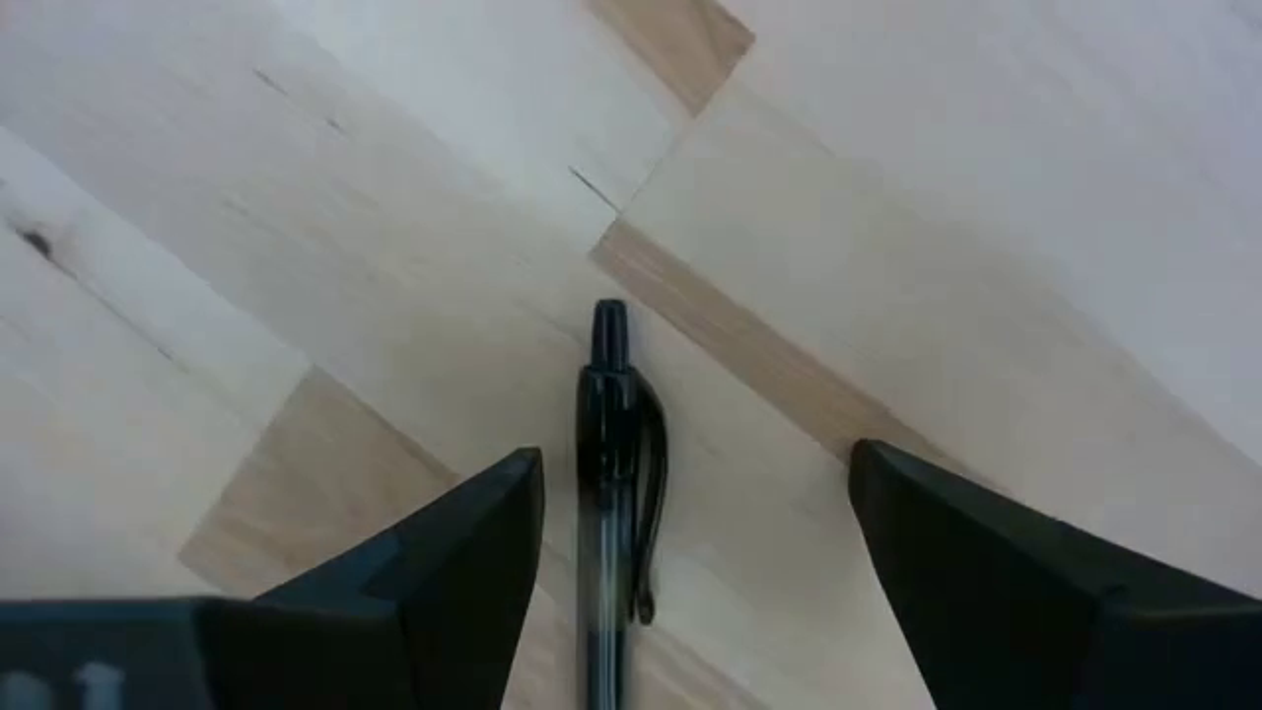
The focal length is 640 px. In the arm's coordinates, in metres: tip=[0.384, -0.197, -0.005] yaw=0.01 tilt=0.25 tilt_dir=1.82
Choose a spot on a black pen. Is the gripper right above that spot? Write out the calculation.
Black pen: at (616, 496)
Going straight down, the gripper lands at: (696, 474)
Gap right in the image ≈ -0.014 m
Gap up in the image ≈ -0.002 m
Image right, in the arm's axes = (cos(yaw), sin(yaw)) = (cos(0.01), sin(0.01)) = (1.000, 0.010)
Image up, in the arm's axes = (-sin(yaw), cos(yaw)) = (-0.010, 1.000)
Move = gap right × image right + gap up × image up = -0.014 × (1.000, 0.010) + (-0.002) × (-0.010, 1.000) = (-0.014, -0.002) m
New position = tip + move = (0.384, -0.197) + (-0.014, -0.002) = (0.370, -0.199) m
Distance to move = √((-0.014)² + (-0.002)²) = 0.014 m
Lined up (within 0.02 m)? 0.014 < 0.02, so yes
